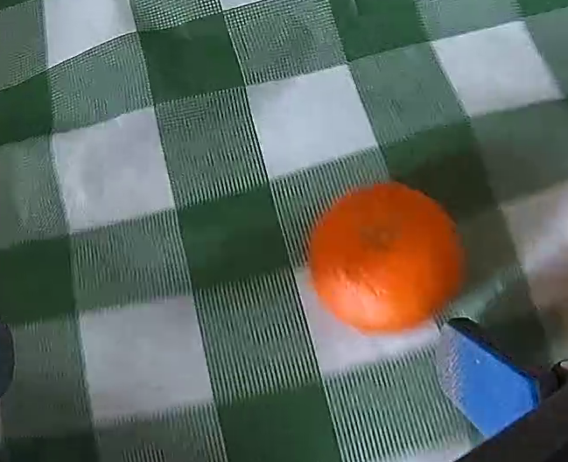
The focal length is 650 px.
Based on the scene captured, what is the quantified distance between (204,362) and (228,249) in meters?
0.03

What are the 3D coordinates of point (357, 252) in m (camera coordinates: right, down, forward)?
(0.017, 0.005, 0.149)

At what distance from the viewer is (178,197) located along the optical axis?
180 mm

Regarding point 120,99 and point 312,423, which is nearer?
point 312,423

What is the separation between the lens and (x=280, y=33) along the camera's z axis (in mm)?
193

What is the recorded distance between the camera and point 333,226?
0.508 ft

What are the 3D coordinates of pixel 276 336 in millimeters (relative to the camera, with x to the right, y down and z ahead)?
(-2, 27, 166)

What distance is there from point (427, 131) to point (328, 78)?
0.03 m

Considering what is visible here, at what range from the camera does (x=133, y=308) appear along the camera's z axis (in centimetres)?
17.1

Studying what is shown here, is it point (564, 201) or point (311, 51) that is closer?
point (564, 201)

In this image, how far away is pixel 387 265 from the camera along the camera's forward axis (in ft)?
0.48

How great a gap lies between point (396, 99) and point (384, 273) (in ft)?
0.20

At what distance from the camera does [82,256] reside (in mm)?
177

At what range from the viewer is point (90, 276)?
175mm

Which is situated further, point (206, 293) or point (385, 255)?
point (206, 293)

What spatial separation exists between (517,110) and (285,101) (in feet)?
0.23

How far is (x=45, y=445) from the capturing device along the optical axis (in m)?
0.16

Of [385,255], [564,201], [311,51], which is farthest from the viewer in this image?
[311,51]

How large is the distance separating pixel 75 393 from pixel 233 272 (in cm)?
5.4

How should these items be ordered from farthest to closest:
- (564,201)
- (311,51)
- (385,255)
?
1. (311,51)
2. (564,201)
3. (385,255)

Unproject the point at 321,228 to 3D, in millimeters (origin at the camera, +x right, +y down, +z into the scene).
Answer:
(9, 0, 157)

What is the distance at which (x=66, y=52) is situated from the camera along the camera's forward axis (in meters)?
0.20

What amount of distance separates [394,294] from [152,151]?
0.08 metres
